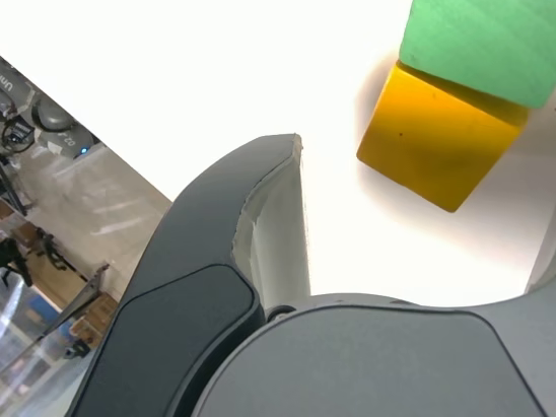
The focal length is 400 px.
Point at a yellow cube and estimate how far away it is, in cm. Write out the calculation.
Position in the image: (436, 135)
Edge pixels: (375, 110), (495, 162)
Size in the image = sqrt((495 - 375)**2 + (162 - 110)**2) = 131 px
Actual size ~ 3.9 cm
Distance = focal length * actual size / size in the image = 400 * 3.9 / 131 = 11.9 cm
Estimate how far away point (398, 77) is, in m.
0.116
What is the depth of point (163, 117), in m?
0.274
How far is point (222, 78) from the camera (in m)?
0.218
